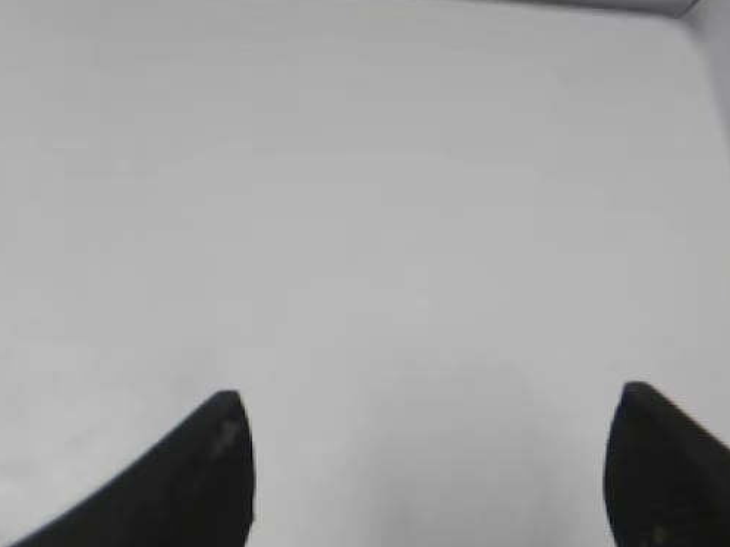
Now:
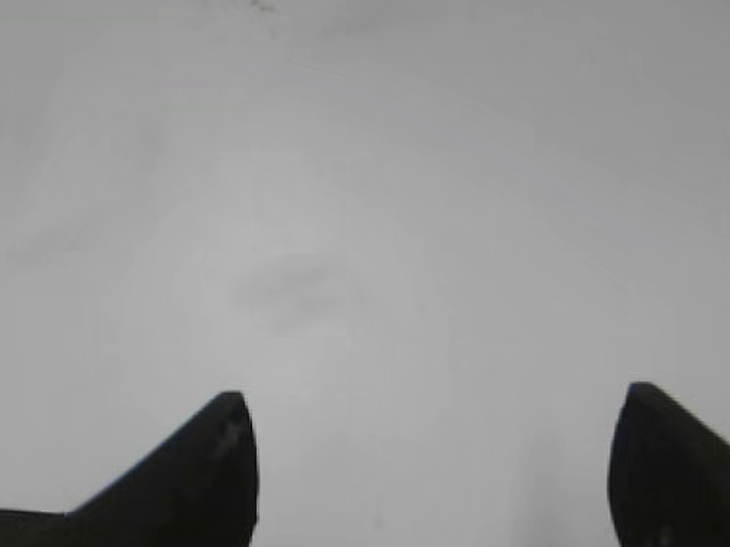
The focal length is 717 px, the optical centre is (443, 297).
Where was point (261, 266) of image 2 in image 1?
out of view
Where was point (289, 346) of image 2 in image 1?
out of view
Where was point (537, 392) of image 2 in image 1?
out of view
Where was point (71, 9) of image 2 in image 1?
out of view
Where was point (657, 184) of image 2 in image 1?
out of view
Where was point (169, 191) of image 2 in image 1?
out of view
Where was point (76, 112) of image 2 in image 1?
out of view
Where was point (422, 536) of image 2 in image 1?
out of view
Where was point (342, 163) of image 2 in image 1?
out of view
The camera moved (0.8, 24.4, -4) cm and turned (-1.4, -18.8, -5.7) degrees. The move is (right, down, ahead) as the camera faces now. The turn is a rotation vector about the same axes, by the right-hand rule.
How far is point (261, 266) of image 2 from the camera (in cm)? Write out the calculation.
In image 1: out of view, so can't triangulate
Depth by eye ≈ 34.8 cm
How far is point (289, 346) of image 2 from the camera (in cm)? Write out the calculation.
In image 1: out of view, so can't triangulate
Depth by eye ≈ 33.9 cm
